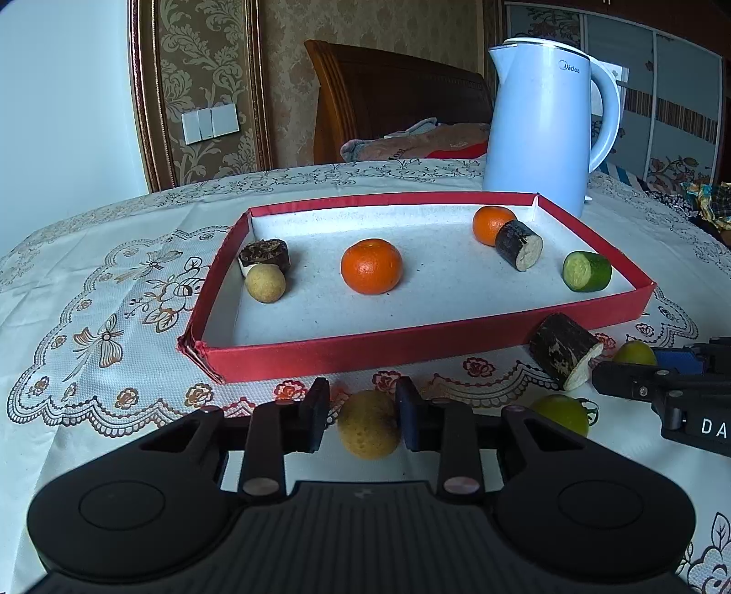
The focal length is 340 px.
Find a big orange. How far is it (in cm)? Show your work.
Position in the image: (371, 266)
Edges: (340, 266), (403, 266)
Span in the image = 403 - 340 = 63 px
Real span ≈ 4.3 cm
Depth = focal length · real span / span in the image = 340 · 4.3 / 63 = 23.2 cm
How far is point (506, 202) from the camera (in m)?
0.341
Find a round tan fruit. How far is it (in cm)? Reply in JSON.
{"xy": [368, 427], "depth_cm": 12.9}
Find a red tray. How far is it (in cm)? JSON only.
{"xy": [366, 352], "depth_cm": 17.6}
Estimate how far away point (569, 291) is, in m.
0.242
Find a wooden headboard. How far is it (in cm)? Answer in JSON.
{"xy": [389, 101], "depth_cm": 125.4}
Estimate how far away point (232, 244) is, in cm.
26.5
